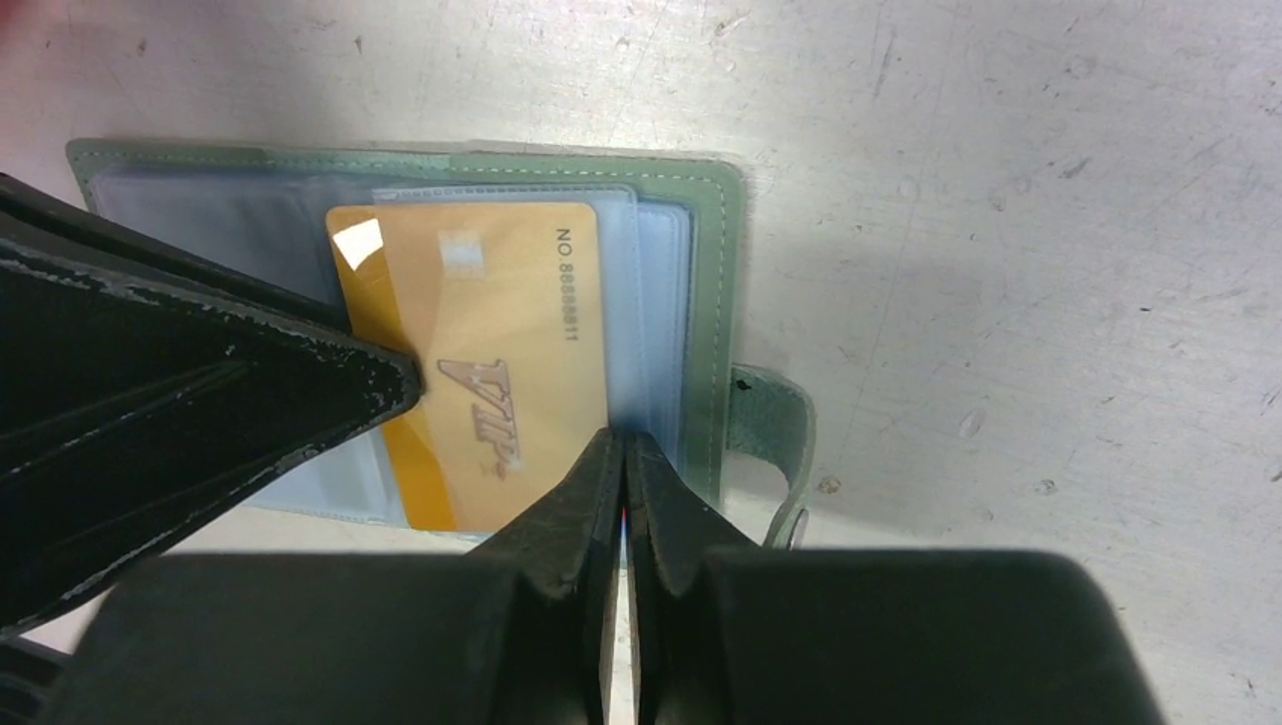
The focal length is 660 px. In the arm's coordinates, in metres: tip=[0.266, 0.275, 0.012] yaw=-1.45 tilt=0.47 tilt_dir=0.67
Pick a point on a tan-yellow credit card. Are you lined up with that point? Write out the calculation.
Tan-yellow credit card: pixel (469, 278)
Spot straight below the gripper: (629, 428)
Error right in the image ≈ -0.031 m
Error up in the image ≈ 0.038 m
Image right, in the arm's axes = (cos(yaw), sin(yaw)) = (cos(-1.45), sin(-1.45)) = (0.121, -0.993)
Image up, in the arm's axes = (-sin(yaw), cos(yaw)) = (0.993, 0.121)
Move = error right × image right + error up × image up = -0.031 × (0.121, -0.993) + 0.038 × (0.993, 0.121) = (0.034, 0.035) m
Target = tip + move = (0.266, 0.275) + (0.034, 0.035) = (0.300, 0.310) m
Length of the move = √(0.034² + 0.035²) = 0.049 m
Lined up (within 0.02 m)? 0.049 ≥ 0.02, so no
